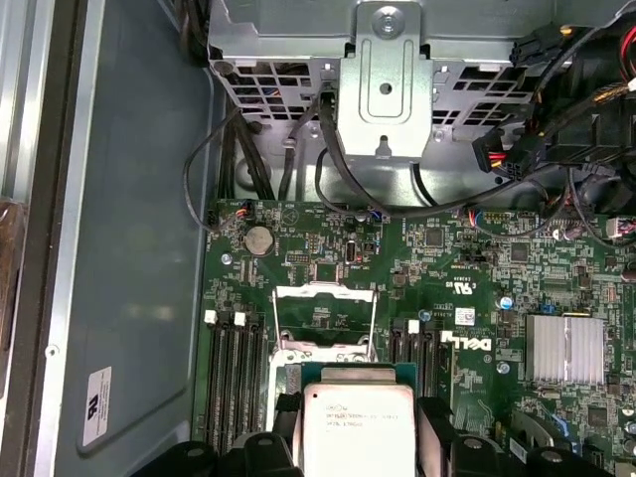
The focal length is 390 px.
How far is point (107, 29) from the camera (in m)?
0.149
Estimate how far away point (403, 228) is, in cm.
27.7
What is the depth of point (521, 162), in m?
0.185
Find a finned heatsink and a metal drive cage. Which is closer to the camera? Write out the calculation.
Finned heatsink: pixel (565, 350), depth ≈ 25.1 cm
Metal drive cage: pixel (387, 70), depth ≈ 20.3 cm
Comparison: 20.3 < 25.1
Closer: metal drive cage
